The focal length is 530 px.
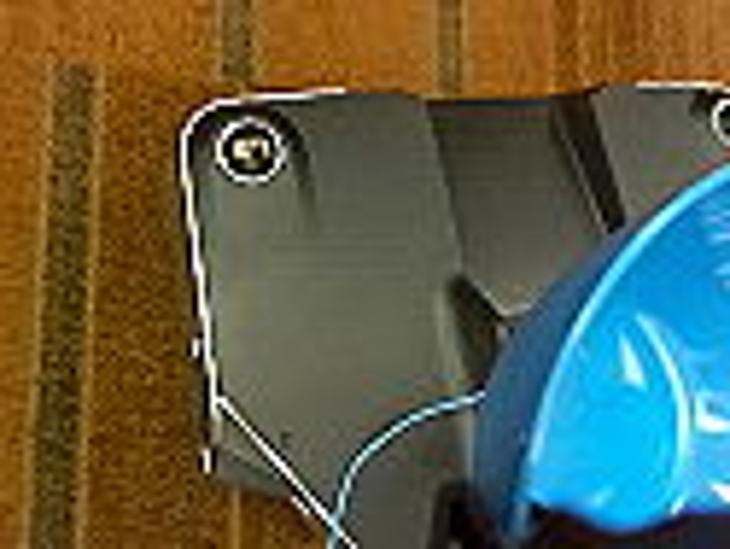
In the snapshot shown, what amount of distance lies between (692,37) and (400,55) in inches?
24.34

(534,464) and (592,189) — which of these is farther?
(592,189)

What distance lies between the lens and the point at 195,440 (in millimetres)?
691

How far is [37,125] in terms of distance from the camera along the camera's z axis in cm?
68.3

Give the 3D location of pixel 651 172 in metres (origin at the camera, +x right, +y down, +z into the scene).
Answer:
(0.308, -0.110, 0.559)

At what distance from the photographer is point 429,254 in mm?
467

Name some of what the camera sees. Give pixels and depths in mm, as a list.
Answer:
- blue bowl (715, 353): 173 mm

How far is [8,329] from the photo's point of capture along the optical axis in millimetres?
655

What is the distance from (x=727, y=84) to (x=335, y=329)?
103.2 cm

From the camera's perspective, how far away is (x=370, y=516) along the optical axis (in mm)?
398

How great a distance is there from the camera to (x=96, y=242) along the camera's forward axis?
2.248 ft

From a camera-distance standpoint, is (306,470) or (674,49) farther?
(674,49)

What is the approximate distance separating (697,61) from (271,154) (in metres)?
0.962

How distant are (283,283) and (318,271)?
0.031m

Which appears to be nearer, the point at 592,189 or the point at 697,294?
the point at 697,294

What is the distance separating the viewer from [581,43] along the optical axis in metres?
0.930

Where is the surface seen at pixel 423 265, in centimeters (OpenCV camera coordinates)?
(5.2, -0.8, 46.4)

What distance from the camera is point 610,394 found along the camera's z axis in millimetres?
170
